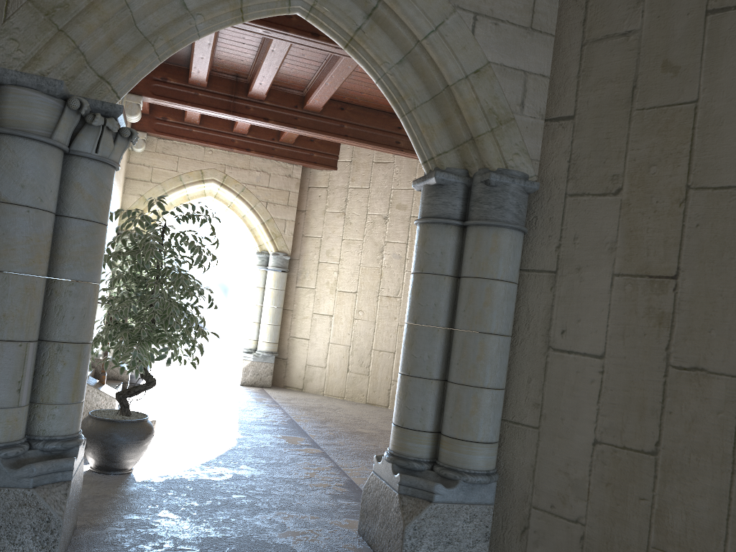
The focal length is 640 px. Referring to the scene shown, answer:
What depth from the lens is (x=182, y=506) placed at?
10.5ft

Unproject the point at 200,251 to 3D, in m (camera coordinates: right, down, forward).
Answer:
(-1.01, -0.32, 3.84)

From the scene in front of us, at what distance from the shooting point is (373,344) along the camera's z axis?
793 cm

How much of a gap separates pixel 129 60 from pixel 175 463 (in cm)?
249

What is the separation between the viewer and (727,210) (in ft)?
7.62

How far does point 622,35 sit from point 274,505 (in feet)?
9.18

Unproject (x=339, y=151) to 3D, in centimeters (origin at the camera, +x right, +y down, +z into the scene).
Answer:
(-37, -203, 837)

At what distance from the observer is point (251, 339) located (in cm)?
839

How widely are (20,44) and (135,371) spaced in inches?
73.6

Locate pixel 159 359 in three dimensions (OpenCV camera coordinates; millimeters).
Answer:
(-1141, 295, 3480)

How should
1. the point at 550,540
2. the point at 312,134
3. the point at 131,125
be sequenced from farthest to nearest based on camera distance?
the point at 131,125 → the point at 312,134 → the point at 550,540

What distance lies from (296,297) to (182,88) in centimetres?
311

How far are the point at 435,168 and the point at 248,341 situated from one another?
590 centimetres

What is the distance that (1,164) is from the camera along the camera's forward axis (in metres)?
2.14

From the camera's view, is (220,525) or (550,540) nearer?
(550,540)

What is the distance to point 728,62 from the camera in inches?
93.4

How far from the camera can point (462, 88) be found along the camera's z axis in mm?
2678

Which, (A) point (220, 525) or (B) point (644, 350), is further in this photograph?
(A) point (220, 525)

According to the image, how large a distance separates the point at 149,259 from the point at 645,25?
265 cm

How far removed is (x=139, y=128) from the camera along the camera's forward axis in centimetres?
761

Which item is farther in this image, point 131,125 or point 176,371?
point 176,371

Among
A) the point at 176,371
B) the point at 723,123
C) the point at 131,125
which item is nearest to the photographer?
the point at 723,123

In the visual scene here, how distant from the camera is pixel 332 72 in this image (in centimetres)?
557
